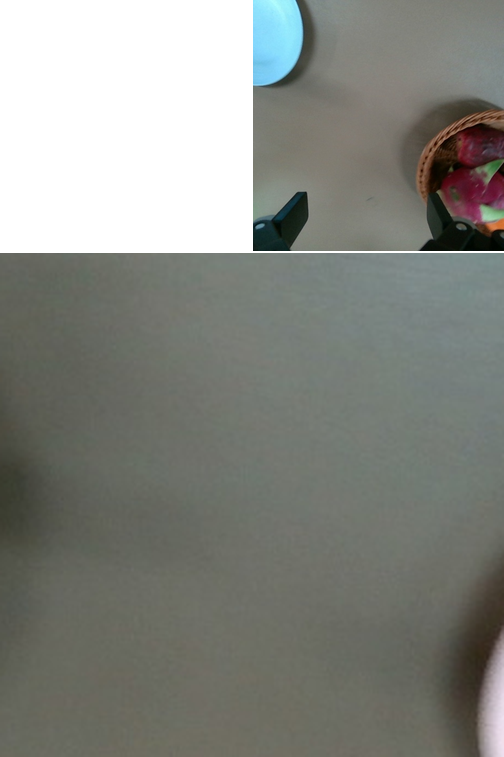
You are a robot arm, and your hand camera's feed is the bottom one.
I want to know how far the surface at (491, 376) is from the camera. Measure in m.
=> 0.354 meters from the camera.
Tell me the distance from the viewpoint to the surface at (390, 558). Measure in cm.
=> Approximately 37.4 centimeters.
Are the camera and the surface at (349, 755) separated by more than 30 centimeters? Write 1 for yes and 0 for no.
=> 1
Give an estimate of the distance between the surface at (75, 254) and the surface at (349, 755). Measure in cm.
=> Close to 25.3 centimeters.
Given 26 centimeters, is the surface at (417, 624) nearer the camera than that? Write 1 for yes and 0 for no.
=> 0
